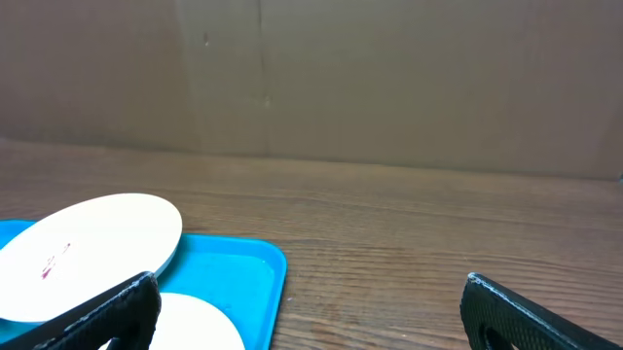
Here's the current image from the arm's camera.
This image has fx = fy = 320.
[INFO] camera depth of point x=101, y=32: 58 cm.
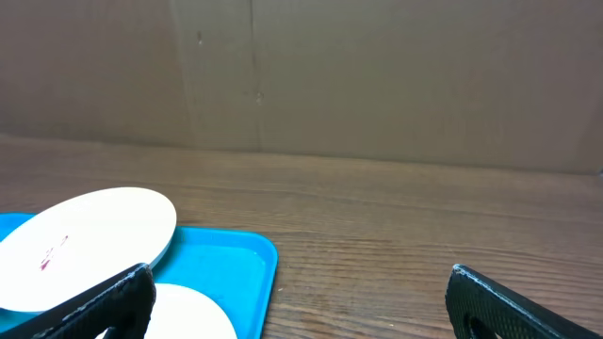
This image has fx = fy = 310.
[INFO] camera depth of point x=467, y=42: 49 cm.
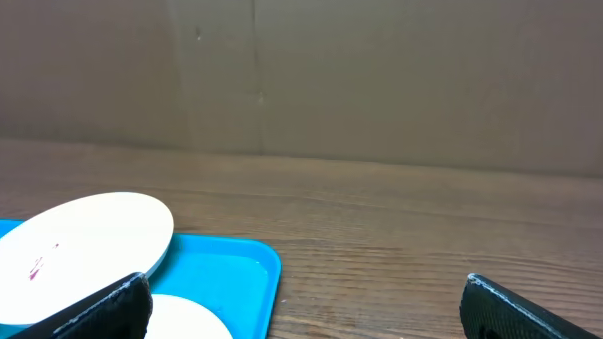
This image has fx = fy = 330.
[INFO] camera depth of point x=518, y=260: 37 cm.
